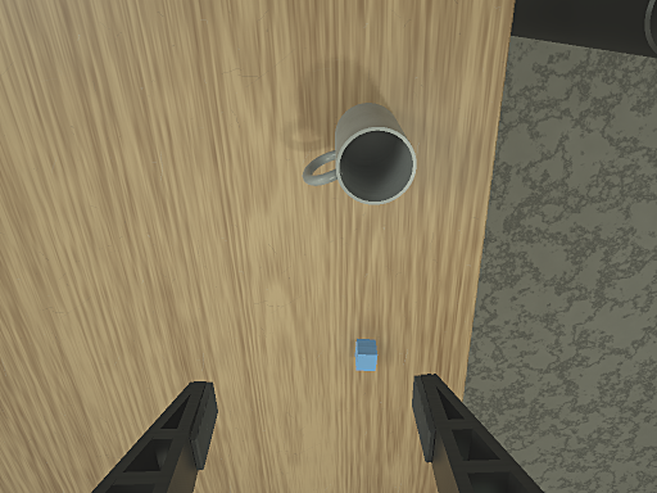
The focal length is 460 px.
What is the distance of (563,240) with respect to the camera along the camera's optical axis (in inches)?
49.40

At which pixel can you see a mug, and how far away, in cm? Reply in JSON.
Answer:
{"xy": [367, 157], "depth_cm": 50.5}

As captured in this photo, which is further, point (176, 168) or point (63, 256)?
point (63, 256)

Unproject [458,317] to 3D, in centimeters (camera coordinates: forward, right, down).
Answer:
(60.9, 17.2, 9.4)

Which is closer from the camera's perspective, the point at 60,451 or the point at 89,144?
the point at 89,144

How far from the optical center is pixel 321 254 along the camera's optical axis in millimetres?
566

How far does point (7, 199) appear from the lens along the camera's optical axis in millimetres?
534

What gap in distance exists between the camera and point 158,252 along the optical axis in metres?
0.565

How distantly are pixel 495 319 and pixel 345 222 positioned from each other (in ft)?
3.245

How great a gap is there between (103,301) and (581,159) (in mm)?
1116

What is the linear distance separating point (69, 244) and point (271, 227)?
24.8cm

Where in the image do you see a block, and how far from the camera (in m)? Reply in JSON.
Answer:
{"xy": [366, 354], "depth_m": 0.597}

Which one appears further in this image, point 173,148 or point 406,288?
point 406,288

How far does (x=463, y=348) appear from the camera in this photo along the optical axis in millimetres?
632

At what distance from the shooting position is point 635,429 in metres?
1.587

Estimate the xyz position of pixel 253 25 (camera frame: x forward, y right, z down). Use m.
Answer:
(0.449, -0.073, -0.216)

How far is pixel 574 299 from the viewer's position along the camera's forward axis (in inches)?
52.87

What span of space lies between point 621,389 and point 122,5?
67.57 inches

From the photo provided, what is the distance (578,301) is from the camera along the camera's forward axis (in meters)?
1.345
